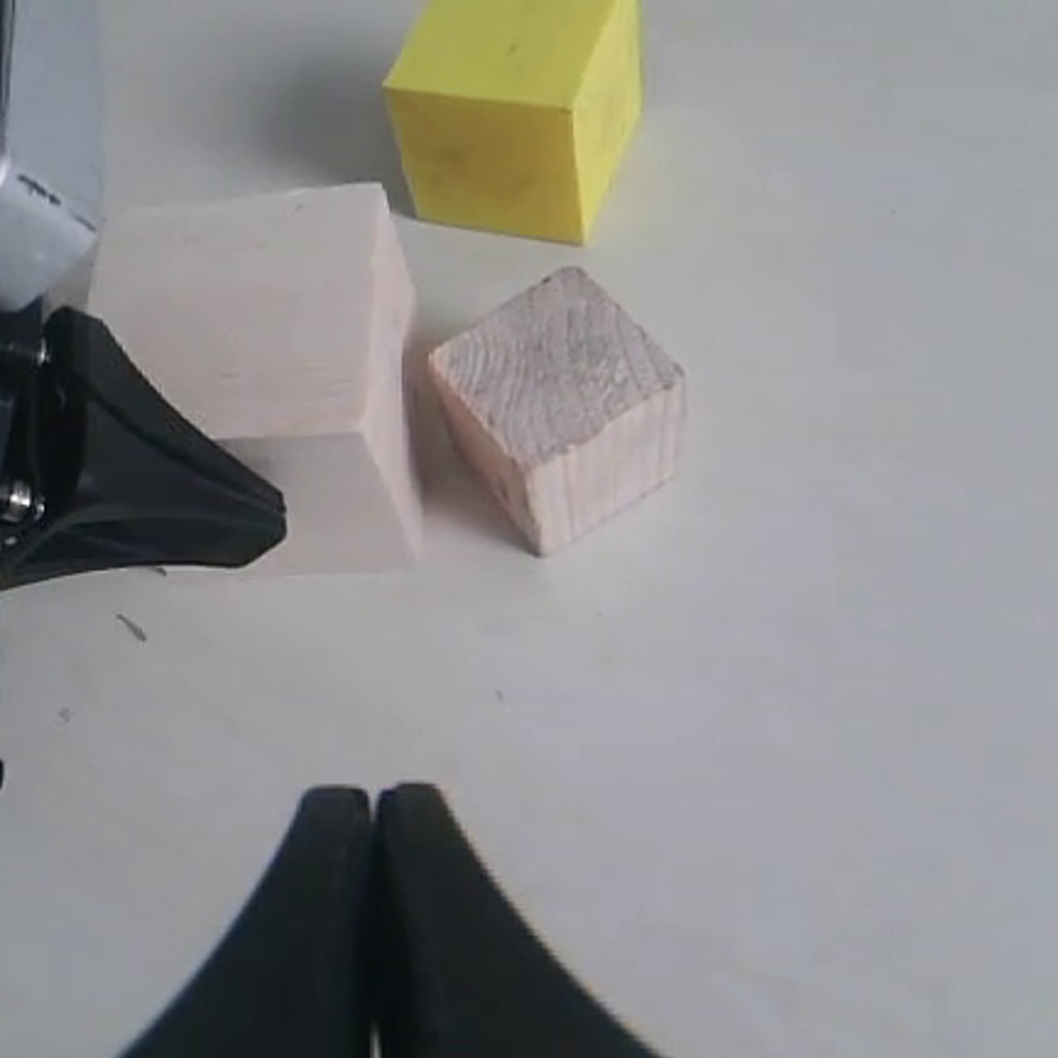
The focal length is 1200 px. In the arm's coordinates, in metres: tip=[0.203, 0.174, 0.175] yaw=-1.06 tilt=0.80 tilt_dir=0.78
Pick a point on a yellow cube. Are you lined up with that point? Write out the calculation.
Yellow cube: pixel (510, 111)
Spot straight below the gripper: (554, 992)
Gap right in the picture ≈ 0.003 m
Gap up in the picture ≈ 0.239 m
Picture right, in the arm's axes = (cos(yaw), sin(yaw)) = (cos(-1.06), sin(-1.06)) = (0.489, -0.872)
Picture up, in the arm's axes = (-sin(yaw), cos(yaw)) = (0.872, 0.489)
Move = gap right · picture right + gap up · picture up = 0.003 · (0.489, -0.872) + 0.239 · (0.872, 0.489) = (0.210, 0.114) m
Target = tip + move = (0.203, 0.174) + (0.210, 0.114) = (0.413, 0.288) m
Length of the move = √(0.210² + 0.114²) = 0.239 m
Lined up (within 0.02 m)? 0.239 ≥ 0.02, so no
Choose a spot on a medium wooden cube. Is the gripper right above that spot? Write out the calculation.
Medium wooden cube: pixel (559, 405)
Spot straight below the gripper: (554, 992)
Gap right in the picture ≈ 0.013 m
Gap up in the picture ≈ 0.140 m
Picture right, in the arm's axes = (cos(yaw), sin(yaw)) = (cos(-1.06), sin(-1.06)) = (0.489, -0.872)
Picture up, in the arm's axes = (-sin(yaw), cos(yaw)) = (0.872, 0.489)
Move = gap right · picture right + gap up · picture up = 0.013 · (0.489, -0.872) + 0.140 · (0.872, 0.489) = (0.128, 0.057) m
Target = tip + move = (0.203, 0.174) + (0.128, 0.057) = (0.331, 0.231) m
Length of the move = √(0.128² + 0.057²) = 0.140 m
Lined up (within 0.02 m)? 0.140 ≥ 0.02, so no
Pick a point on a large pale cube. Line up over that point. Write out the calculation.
Large pale cube: pixel (253, 304)
Spot straight below the gripper: (554, 992)
Gap right in the picture ≈ -0.063 m
Gap up in the picture ≈ 0.164 m
Picture right, in the arm's axes = (cos(yaw), sin(yaw)) = (cos(-1.06), sin(-1.06)) = (0.489, -0.872)
Picture up, in the arm's axes = (-sin(yaw), cos(yaw)) = (0.872, 0.489)
Move = gap right · picture right + gap up · picture up = -0.063 · (0.489, -0.872) + 0.164 · (0.872, 0.489) = (0.112, 0.135) m
Target = tip + move = (0.203, 0.174) + (0.112, 0.135) = (0.315, 0.309) m
Length of the move = √(0.112² + 0.135²) = 0.175 m
Lined up already (within 0.02 m)? 0.175 ≥ 0.02, so no
